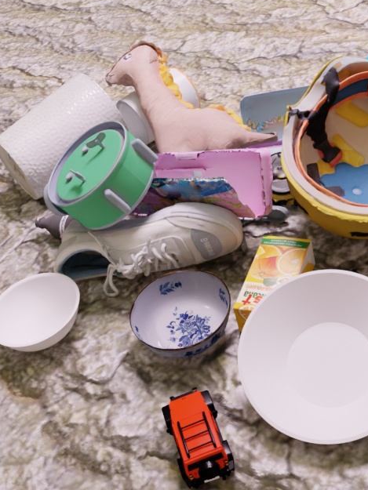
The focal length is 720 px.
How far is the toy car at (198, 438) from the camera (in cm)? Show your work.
Opposite edges: (194, 388), (225, 479)
True span ≈ 9.0 cm
Apparent span = √((225 − 194)² + (479 − 388)²) = 96 px
Depth = focal length × true span / apparent span = 720 × 9.0 / 96 = 67.5 cm
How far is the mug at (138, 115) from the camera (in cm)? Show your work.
Opposite edges: (126, 127), (193, 84)
True span ≈ 12.3 cm
Apparent span = √((193 − 126)² + (127 − 84)²) = 80 px
Depth = focal length × true span / apparent span = 720 × 12.3 / 80 = 110.7 cm
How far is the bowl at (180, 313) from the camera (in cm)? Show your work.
Opposite edges: (129, 313), (229, 313)
True span ≈ 10.9 cm
Apparent span = 229 − 129 = 100 px
Depth = focal length × true span / apparent span = 720 × 10.9 / 100 = 78.5 cm
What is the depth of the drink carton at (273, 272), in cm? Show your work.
Opposite edges: (232, 307), (311, 241)
True span ≈ 11.5 cm
Apparent span = √((311 − 232)² + (307 − 241)²) = 103 px
Depth = focal length × true span / apparent span = 720 × 11.5 / 103 = 80.4 cm
